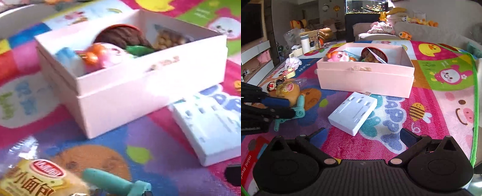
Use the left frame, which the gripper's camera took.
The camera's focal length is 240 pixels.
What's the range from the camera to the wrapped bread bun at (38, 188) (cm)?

Roughly 14.5 cm.

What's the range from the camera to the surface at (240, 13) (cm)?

Roughly 45.0 cm.

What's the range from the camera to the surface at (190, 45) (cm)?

Roughly 25.2 cm.

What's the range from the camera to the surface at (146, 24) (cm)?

Roughly 41.7 cm.

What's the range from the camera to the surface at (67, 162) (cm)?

Roughly 21.6 cm.

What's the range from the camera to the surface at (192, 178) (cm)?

Roughly 18.6 cm.

